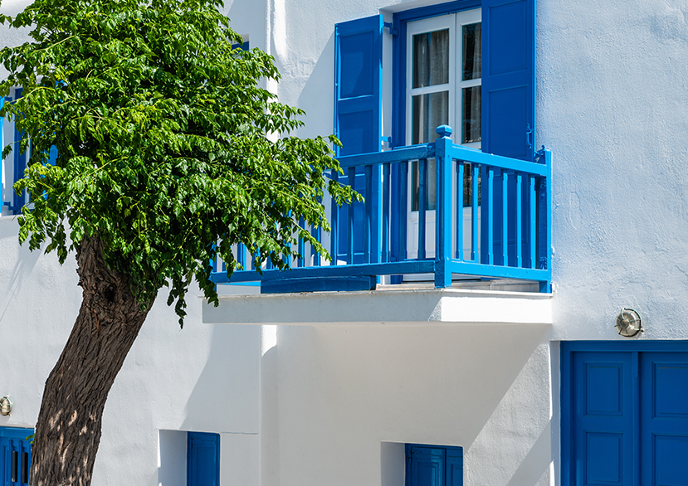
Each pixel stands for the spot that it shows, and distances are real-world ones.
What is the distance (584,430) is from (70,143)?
13.6 ft

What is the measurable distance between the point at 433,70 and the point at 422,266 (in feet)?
8.21

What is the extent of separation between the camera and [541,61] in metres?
7.64

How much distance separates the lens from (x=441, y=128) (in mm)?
6391

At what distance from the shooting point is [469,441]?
773 cm

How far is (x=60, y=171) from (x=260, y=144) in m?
1.24

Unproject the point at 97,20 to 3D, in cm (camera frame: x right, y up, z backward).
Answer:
(-150, 135, -609)

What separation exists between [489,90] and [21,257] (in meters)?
5.67

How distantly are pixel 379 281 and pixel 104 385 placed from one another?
2.32m

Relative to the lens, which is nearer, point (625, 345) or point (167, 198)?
point (167, 198)

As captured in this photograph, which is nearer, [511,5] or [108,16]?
[108,16]

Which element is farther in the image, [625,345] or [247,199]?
[625,345]

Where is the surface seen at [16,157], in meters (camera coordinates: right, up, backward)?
(-3.55, 0.92, -10.85)

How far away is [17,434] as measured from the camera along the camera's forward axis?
35.6 ft

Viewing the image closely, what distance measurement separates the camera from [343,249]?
27.5ft

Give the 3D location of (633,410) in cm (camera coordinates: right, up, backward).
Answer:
(205, -119, -709)

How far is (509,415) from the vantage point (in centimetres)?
757

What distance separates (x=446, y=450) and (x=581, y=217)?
7.23ft

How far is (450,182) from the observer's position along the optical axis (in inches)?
248

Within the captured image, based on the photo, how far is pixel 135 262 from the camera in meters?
5.94

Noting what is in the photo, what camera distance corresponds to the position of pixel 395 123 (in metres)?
8.38
